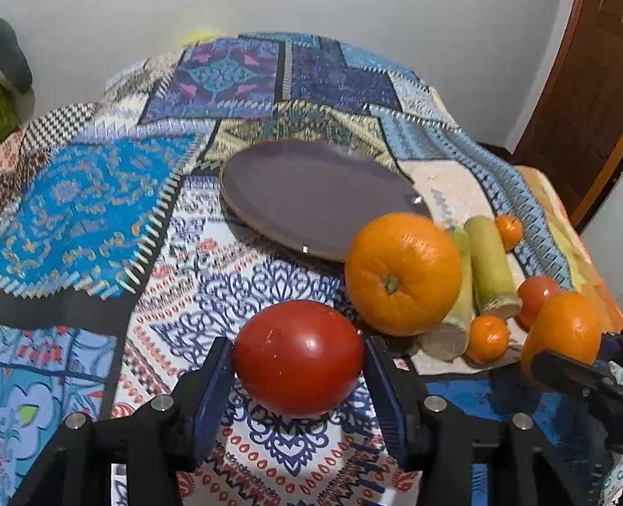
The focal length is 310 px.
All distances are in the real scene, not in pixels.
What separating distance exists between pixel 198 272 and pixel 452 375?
7.10 inches

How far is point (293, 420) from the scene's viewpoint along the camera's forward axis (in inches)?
5.17

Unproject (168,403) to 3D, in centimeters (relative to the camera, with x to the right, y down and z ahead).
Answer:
(-3.8, 4.0, 6.9)

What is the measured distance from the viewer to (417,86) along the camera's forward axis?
0.566m

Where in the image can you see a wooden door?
[601,67]

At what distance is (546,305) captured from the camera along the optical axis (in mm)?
140

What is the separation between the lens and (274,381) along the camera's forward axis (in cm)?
9.6

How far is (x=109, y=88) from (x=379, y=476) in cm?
79.0

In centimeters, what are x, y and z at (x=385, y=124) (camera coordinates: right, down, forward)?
(11.7, -20.1, 44.4)

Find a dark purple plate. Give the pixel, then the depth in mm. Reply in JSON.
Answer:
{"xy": [314, 195], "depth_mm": 282}

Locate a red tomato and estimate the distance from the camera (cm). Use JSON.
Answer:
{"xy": [298, 356], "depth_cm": 9.7}

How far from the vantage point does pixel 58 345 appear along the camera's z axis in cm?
12.6

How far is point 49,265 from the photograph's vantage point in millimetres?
169

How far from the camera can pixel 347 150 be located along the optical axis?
332 mm

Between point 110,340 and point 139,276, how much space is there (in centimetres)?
5.5

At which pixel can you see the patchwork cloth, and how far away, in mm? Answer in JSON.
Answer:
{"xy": [64, 212], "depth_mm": 210}

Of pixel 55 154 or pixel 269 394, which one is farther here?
pixel 55 154

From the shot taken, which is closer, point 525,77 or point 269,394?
point 269,394

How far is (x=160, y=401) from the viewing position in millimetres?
69

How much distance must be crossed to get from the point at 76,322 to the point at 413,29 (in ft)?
5.577

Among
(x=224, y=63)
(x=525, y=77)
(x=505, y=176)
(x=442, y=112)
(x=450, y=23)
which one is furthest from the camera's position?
(x=525, y=77)
